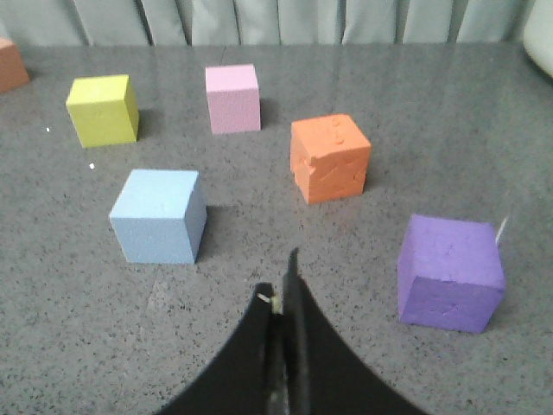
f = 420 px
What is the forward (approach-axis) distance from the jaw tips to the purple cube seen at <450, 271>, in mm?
153 millimetres
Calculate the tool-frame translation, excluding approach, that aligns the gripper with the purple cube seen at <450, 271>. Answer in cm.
Right by 11.4 centimetres, then down by 7.6 centimetres
